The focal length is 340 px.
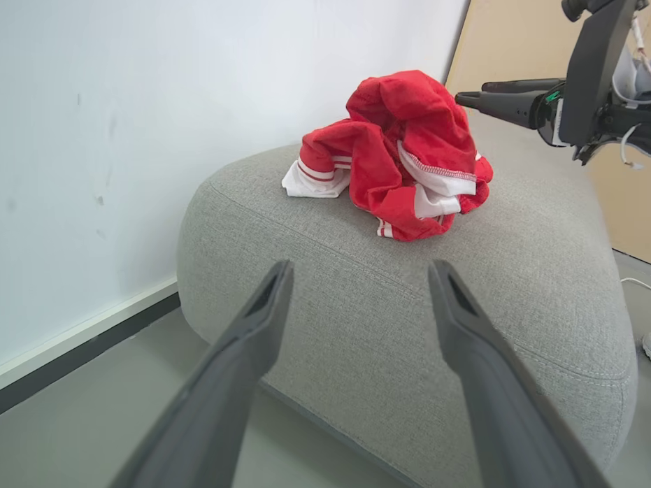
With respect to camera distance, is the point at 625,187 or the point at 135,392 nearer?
the point at 135,392

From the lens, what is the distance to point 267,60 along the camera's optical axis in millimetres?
604

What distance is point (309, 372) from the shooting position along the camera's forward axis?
384mm

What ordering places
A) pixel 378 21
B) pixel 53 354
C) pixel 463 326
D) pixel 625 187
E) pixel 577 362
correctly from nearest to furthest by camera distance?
pixel 463 326
pixel 577 362
pixel 53 354
pixel 378 21
pixel 625 187

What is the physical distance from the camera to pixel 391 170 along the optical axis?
0.331 metres

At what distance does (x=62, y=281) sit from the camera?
46.1 cm

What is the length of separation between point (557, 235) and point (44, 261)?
63.9 centimetres

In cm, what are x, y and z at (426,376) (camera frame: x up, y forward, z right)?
(-12.7, 30.9, 9.8)

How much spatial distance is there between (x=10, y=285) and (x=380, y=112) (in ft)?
1.524

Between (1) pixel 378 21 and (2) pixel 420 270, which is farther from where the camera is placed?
(1) pixel 378 21

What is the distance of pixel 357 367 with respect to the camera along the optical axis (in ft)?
1.131

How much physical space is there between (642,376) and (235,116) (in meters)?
1.051

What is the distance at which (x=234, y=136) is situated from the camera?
0.612 metres

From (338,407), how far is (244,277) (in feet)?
0.607

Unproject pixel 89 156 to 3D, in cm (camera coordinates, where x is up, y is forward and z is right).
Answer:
(10.6, 43.1, -28.5)

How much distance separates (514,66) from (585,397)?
1356 millimetres

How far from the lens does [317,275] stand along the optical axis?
0.351 metres

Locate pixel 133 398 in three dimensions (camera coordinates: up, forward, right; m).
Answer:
(-0.225, 0.499, -0.279)

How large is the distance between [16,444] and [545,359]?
0.621 meters

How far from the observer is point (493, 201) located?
44.1cm

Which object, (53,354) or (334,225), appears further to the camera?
(53,354)

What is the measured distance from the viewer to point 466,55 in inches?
51.33

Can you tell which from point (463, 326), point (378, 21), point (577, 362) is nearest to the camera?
point (463, 326)
